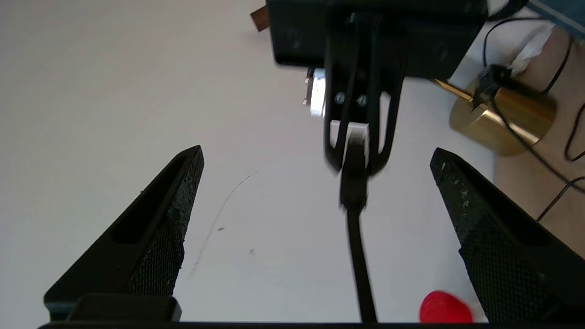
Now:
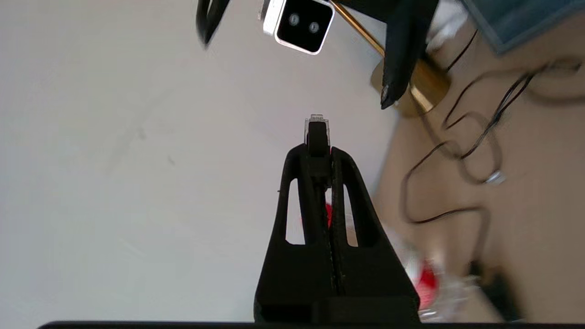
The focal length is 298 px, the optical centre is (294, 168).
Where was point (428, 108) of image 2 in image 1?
[534, 141]
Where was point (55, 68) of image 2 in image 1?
[143, 180]
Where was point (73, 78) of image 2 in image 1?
hidden
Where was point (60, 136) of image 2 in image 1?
hidden
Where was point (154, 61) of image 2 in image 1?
[226, 154]
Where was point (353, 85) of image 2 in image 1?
[432, 133]
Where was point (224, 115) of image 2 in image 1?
[299, 194]
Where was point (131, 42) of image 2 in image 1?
[205, 141]
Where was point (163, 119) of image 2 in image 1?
[240, 210]
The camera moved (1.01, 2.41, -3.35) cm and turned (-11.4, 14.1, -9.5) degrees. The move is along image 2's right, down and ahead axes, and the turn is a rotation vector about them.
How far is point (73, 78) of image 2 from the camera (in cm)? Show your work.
Same point in image 1: hidden, so can't triangulate
Estimated depth ≈ 34.7 cm
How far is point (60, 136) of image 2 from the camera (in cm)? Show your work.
Same point in image 1: hidden, so can't triangulate
Estimated depth ≈ 32.8 cm
